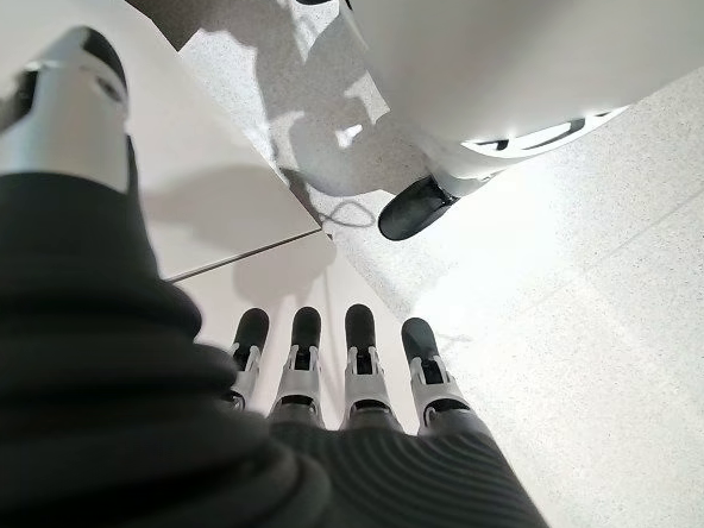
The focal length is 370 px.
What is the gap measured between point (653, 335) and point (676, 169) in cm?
25.0

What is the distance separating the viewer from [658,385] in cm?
64.7

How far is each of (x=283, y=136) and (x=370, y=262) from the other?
0.256m

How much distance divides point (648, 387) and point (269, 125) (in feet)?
2.364

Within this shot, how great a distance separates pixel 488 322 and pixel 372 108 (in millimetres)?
396

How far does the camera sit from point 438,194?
1.848 feet

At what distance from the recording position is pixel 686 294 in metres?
0.622

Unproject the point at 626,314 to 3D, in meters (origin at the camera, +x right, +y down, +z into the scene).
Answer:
(0.417, 0.075, 0.634)

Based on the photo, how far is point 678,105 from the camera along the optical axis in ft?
1.913

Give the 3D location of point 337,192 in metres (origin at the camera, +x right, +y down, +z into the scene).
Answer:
(-0.025, -0.118, 0.602)

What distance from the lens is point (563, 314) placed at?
642 millimetres

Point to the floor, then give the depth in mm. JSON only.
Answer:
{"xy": [607, 280], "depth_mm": 629}

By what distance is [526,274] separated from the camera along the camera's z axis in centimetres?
63.7

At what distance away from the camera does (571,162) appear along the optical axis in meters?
0.606

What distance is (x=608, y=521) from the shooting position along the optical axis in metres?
0.679
